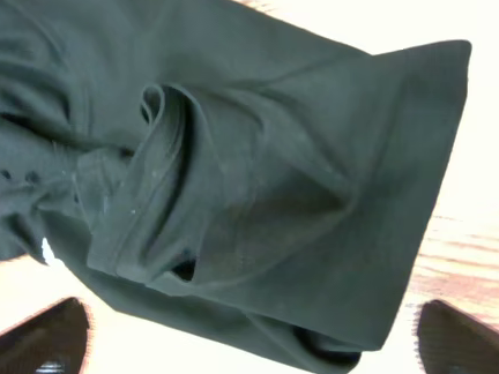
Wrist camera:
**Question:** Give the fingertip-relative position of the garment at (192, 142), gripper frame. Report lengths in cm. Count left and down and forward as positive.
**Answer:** (3.5, -0.3, 13.1)

